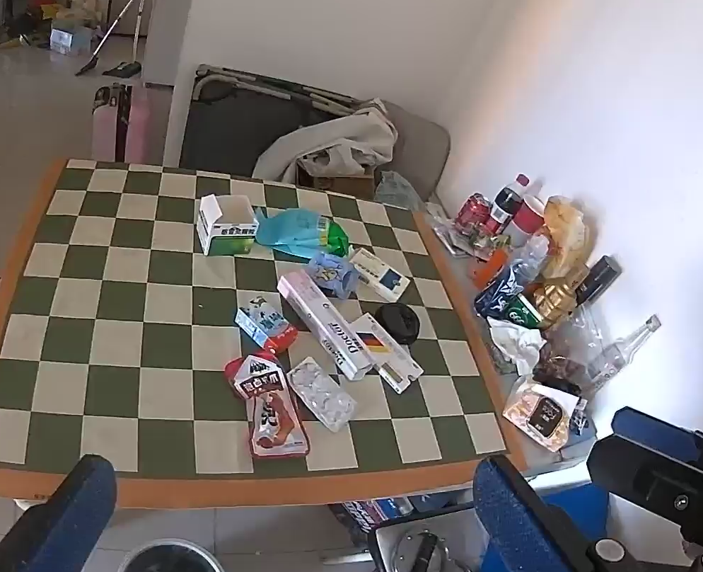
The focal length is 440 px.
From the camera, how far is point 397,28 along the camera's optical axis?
4.196 ft

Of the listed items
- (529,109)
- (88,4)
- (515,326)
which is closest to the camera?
(515,326)

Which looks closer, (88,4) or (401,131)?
(401,131)

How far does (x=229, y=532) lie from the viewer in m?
0.97

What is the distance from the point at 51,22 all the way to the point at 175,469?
12.466 feet

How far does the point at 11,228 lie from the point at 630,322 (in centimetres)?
197.3

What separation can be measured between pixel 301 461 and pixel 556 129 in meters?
1.06

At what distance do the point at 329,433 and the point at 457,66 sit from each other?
4.536 feet

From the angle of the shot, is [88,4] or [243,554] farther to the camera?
[88,4]

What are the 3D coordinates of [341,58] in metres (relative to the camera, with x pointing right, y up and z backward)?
(-0.013, 0.777, -1.340)

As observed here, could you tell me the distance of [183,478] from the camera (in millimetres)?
391

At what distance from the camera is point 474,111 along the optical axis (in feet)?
4.55

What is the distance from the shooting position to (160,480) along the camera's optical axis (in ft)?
1.25

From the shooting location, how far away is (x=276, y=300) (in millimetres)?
594

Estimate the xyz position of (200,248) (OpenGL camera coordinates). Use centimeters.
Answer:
(-21.8, 5.8, -60.5)

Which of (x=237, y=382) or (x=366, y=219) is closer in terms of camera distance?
(x=237, y=382)

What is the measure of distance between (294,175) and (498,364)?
0.88m

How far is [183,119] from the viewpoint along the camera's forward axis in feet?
4.65

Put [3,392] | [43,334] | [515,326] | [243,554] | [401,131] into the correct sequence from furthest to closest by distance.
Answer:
[401,131] > [243,554] > [515,326] > [43,334] > [3,392]

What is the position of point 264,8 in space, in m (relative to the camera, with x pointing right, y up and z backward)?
(-0.246, 0.908, -1.184)

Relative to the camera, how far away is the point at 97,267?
0.51 meters

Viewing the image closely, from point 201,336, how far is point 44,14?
3.83 metres

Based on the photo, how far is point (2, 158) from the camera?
1.49 meters
